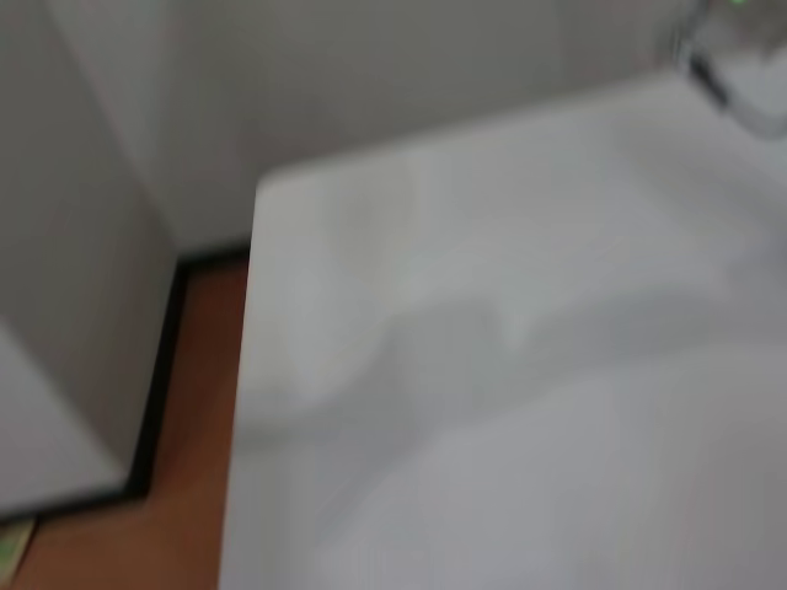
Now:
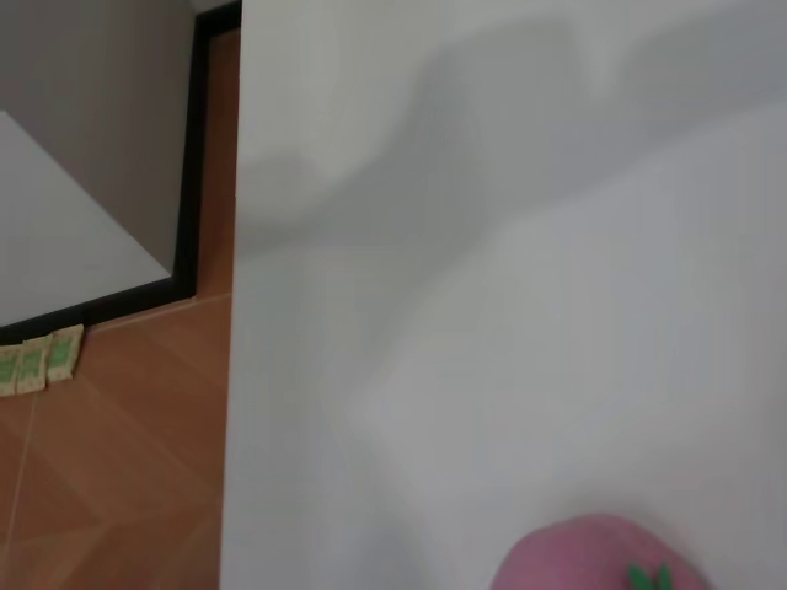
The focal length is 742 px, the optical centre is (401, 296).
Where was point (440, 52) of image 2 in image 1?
[396, 311]
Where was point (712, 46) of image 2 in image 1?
[574, 323]
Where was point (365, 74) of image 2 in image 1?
[342, 322]
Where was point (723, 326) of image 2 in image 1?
[573, 509]
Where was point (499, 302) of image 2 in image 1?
[429, 489]
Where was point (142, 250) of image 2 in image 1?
[104, 448]
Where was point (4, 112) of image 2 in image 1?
[5, 317]
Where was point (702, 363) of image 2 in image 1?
[559, 533]
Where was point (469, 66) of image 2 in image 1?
[415, 323]
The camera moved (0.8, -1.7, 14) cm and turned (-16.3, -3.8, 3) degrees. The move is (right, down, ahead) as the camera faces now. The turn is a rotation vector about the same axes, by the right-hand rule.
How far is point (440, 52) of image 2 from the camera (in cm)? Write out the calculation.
Match in image 1: (396, 311)
Lens distortion: small
Without the rotation = (396, 311) rotated by (16.3, 3.8, -3) degrees = (441, 94)
Shift in y = 94 - 52 = 42 px
Pixels from centre = 94 - 296 = -202 px
Depth = (focal length * move down - pixels from centre * move ahead) / shift = (742 * (-1.7) - (-202) * 14) / 42 = (-1261.4 - (-2828)) / 42 = 1566.6 / 42 = 37.3 cm
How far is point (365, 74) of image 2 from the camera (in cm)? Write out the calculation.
Match in image 1: (342, 322)
Lens distortion: small
Without the rotation = (342, 322) rotated by (16.3, 3.8, -3) degrees = (386, 109)
Shift in y = 109 - 74 = 35 px
Pixels from centre = 109 - 296 = -187 px
Depth = (focal length * move down - pixels from centre * move ahead) / shift = (742 * (-1.7) - (-187) * 14) / 35 = (-1261.4 - (-2618)) / 35 = 1356.6 / 35 = 38.8 cm
